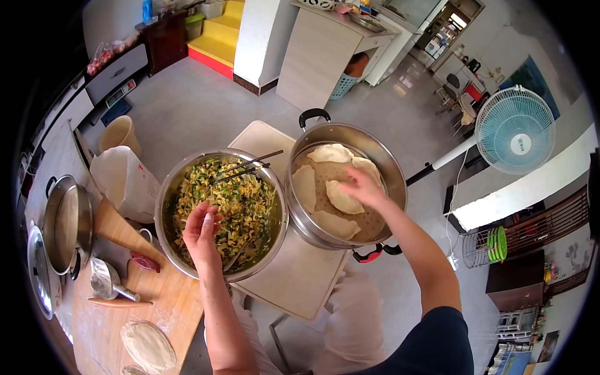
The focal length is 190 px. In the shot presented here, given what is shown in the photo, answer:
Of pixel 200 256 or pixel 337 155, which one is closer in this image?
pixel 200 256

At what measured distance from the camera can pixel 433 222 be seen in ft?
4.48

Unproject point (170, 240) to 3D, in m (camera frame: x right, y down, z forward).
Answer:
(-0.328, 0.103, 0.352)

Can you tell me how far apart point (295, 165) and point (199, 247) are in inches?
13.59

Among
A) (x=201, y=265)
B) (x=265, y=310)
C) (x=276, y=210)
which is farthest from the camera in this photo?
(x=265, y=310)

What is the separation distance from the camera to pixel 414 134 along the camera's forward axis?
1720mm

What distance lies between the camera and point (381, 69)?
5.067ft

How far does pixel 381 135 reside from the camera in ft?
5.14

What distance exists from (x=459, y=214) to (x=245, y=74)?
2085mm

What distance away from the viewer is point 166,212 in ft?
1.23

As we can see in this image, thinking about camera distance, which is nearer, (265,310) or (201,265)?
(201,265)

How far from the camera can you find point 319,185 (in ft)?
1.75

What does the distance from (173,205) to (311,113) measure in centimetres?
44.0

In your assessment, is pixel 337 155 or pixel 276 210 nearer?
pixel 276 210

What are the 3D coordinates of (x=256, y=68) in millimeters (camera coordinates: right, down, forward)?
(-368, -861, 1050)

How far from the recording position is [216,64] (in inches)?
45.81

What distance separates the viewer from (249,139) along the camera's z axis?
607 millimetres

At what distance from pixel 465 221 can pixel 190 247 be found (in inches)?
75.58

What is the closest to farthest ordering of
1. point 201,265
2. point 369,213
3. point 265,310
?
point 201,265
point 369,213
point 265,310

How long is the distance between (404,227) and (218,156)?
1.610 ft

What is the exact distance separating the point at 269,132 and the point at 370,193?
1.371 ft

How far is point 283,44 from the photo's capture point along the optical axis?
909 millimetres

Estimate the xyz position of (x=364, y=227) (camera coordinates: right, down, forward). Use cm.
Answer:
(15.1, 8.9, 52.3)
